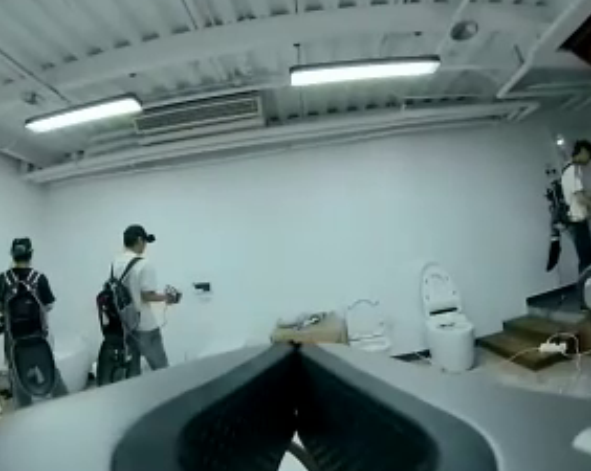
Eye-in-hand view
* **the spot at (x=82, y=235) z distance from camera (feet):** 10.7
* **the spot at (x=86, y=95) vs the spot at (x=522, y=317) closest:** spot at (x=86, y=95)
* **the spot at (x=292, y=243) z-depth (feet):** 10.4
* **the spot at (x=371, y=268) depth (feet):** 10.3
